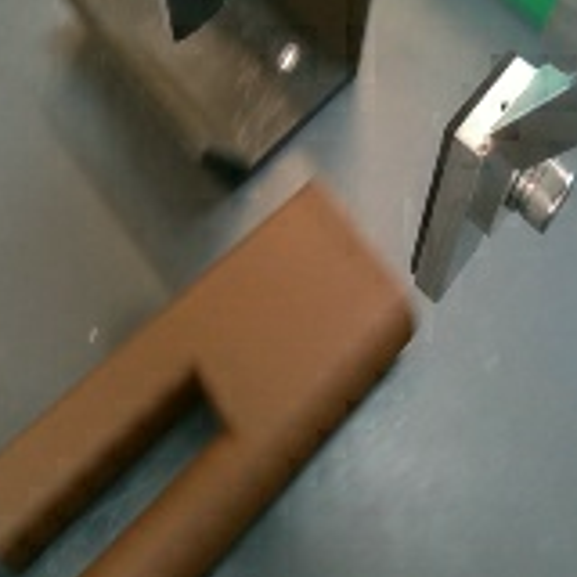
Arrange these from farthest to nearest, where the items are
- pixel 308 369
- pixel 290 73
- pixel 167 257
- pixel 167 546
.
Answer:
pixel 290 73 > pixel 167 257 > pixel 308 369 > pixel 167 546

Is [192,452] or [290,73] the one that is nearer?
[192,452]

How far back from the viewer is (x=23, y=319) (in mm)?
224

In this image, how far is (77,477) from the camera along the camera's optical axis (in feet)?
0.603

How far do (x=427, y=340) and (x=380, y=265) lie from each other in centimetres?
3.6

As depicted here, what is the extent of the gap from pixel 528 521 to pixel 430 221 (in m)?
0.127

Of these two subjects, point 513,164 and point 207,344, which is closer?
point 513,164

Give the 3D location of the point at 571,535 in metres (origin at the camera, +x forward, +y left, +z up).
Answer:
(0.212, -0.103, -0.067)

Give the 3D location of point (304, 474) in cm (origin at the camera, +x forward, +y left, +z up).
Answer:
(21.2, -0.6, -5.1)

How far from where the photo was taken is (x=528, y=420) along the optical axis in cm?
22.7

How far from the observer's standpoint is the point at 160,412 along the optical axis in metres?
0.197

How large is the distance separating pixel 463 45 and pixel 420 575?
209 millimetres

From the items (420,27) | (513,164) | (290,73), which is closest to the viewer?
(513,164)

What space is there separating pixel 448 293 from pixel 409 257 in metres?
0.020

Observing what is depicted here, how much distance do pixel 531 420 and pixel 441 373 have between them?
0.037 meters

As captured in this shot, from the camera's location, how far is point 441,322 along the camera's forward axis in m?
0.240

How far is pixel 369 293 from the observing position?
0.214m

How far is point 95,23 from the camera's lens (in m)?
0.239

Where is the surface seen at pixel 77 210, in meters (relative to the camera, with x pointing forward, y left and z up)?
(0.246, 0.093, 0.026)

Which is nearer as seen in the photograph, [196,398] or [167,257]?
[196,398]

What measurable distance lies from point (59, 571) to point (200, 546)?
0.052m

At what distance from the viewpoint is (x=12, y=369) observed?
0.711 ft

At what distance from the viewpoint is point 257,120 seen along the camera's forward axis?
264mm
